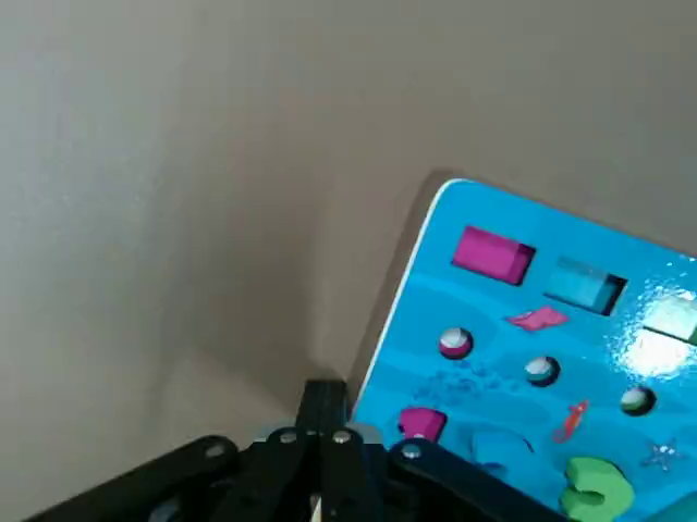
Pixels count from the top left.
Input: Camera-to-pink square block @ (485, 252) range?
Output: 0.14 meters
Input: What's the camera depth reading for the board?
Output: 0.14 meters
